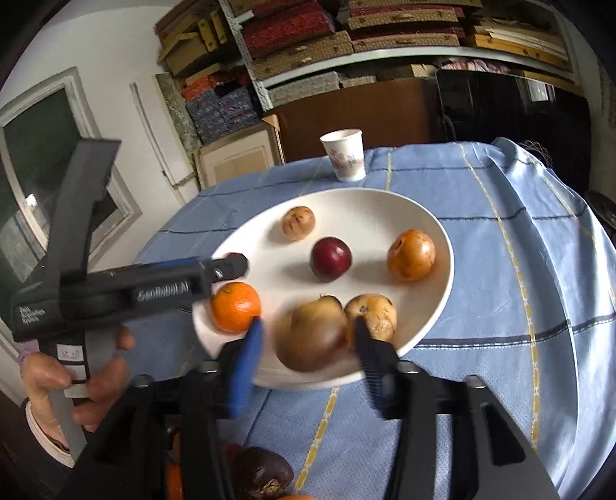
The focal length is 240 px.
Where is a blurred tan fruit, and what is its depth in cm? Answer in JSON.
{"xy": [313, 335], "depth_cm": 14.6}
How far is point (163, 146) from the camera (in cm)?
119.1
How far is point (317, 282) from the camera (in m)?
0.238
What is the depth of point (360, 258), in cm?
24.4
